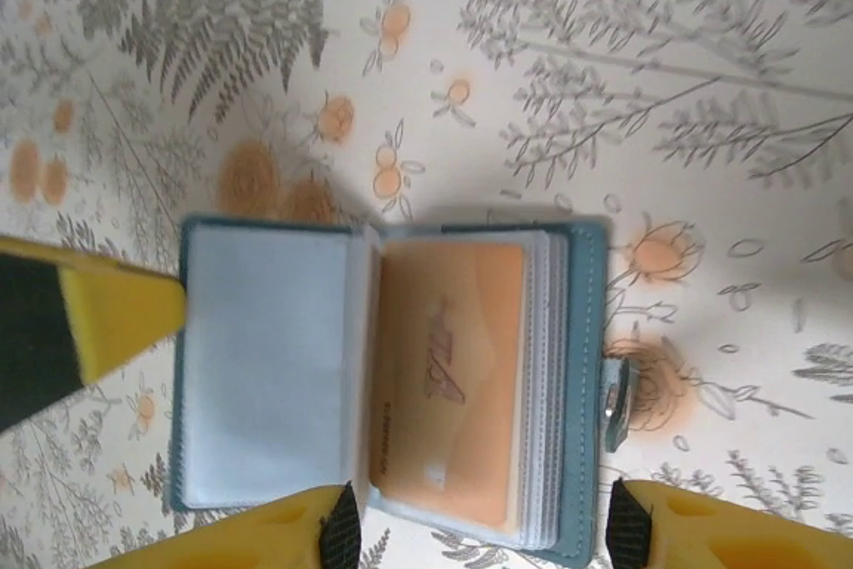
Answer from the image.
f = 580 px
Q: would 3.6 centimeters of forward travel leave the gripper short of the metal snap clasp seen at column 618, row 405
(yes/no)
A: Yes
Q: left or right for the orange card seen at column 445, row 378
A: To line up with the orange card seen at column 445, row 378, the gripper must shift left.
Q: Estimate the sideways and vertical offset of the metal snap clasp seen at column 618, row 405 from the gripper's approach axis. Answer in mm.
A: The in-plane displacement from the gripper axis to the metal snap clasp seen at column 618, row 405 amounts to 41 millimeters to the right and 31 millimeters down.
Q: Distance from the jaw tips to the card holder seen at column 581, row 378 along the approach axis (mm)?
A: Along the tool axis, the card holder seen at column 581, row 378 sits beyond the tool tip by 74 millimeters.
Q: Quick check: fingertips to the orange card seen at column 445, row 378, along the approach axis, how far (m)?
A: Moving straight along its axis, the tool tip reaches the level of the orange card seen at column 445, row 378 after 0.086 meters.
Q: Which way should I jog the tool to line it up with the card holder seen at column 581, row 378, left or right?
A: Relative to the gripper, the card holder seen at column 581, row 378 is on the right.
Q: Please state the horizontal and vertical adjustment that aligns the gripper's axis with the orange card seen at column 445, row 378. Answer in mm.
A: Aligning the claw with the orange card seen at column 445, row 378 in gripper coordinates takes 11 millimeters to the left and 33 millimeters down.
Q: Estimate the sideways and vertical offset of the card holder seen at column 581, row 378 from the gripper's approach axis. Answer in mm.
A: To center the card holder seen at column 581, row 378 on the tool axis, the gripper moves 30 millimeters to the right and 25 millimeters down.
